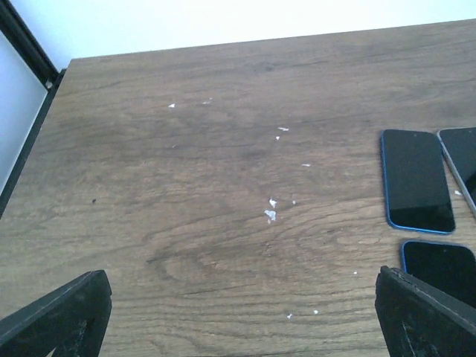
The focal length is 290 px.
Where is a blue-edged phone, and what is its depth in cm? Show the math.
Position in the image: (417, 195)
Endpoints: (384, 184), (446, 179)
Span in pixels = √((446 - 384)² + (184 - 179)²) = 62 px
Actual span ≈ 7.6 cm
Depth = focal length × actual span / span in pixels = 290 × 7.6 / 62 = 35.5 cm
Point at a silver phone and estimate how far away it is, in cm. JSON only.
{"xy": [458, 140], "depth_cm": 37.9}
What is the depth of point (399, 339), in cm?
8.1
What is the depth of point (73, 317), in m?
0.075
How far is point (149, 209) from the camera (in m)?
0.366
